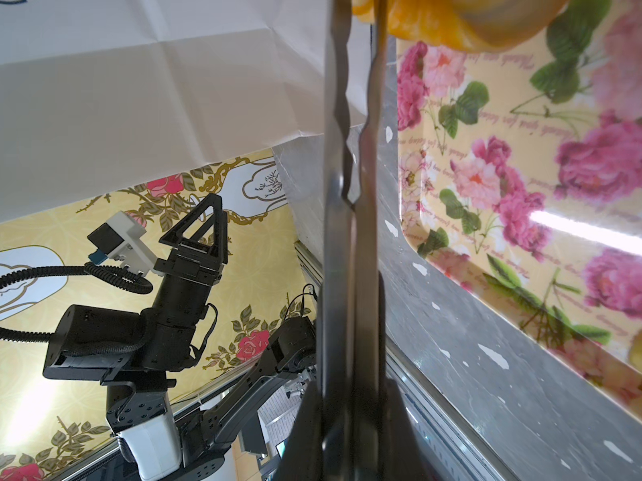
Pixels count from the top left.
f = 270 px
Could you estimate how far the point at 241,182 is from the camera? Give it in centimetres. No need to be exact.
The depth is 70 centimetres.
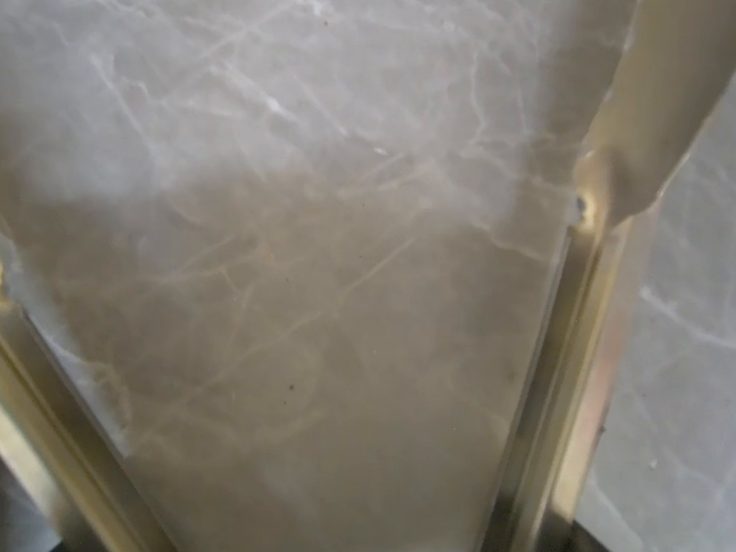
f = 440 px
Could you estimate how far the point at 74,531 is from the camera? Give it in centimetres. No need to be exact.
The depth is 8 centimetres.
